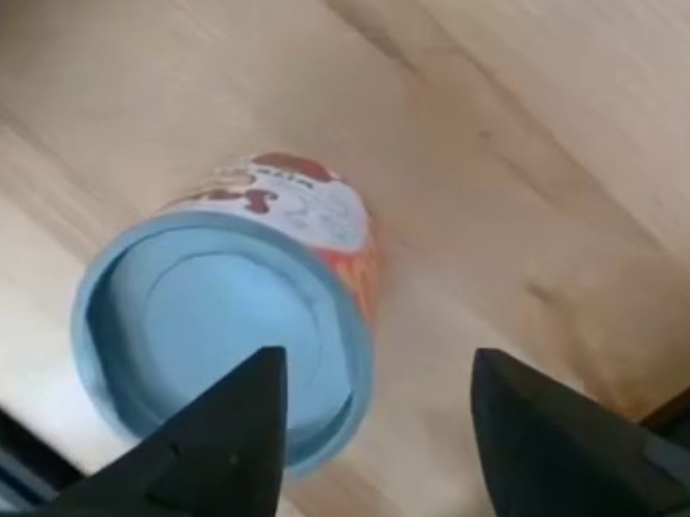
Relative to my gripper, is the small can near (238, 276) on the left or the right? -> Left.
What distance separates the small can near (238, 276) from the camera (m)? -> ~0.140 m.
